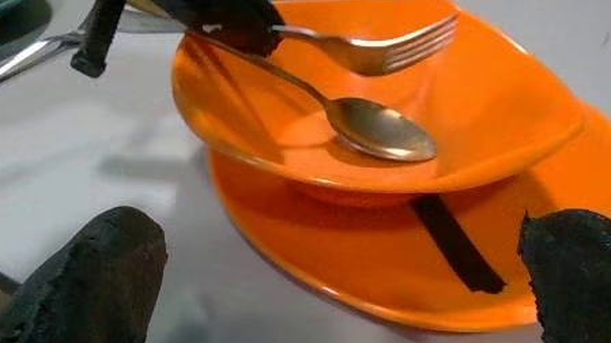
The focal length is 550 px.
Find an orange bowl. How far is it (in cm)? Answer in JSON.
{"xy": [498, 106], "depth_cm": 27.5}
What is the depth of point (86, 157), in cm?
30.2
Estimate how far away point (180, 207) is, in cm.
26.8
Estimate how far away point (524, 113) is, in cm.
25.8
